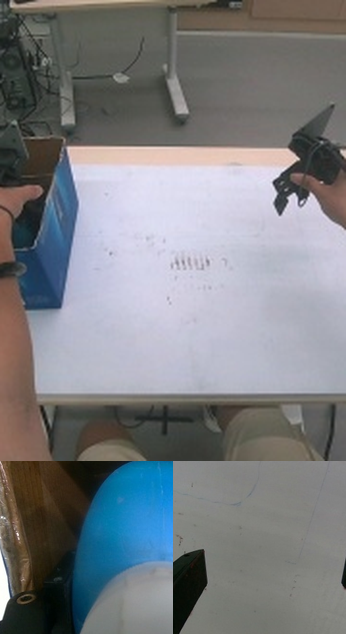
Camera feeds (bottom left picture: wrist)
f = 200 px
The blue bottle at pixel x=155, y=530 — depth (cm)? Approximately 7.0 centimetres
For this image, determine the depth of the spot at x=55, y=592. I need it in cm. Approximately 8.6 centimetres
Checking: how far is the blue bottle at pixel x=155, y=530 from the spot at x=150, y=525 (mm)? Approximately 3 millimetres
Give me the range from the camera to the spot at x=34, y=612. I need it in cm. Approximately 7.5 centimetres
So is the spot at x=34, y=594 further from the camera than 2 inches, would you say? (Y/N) Y
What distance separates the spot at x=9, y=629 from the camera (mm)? Approximately 70 millimetres
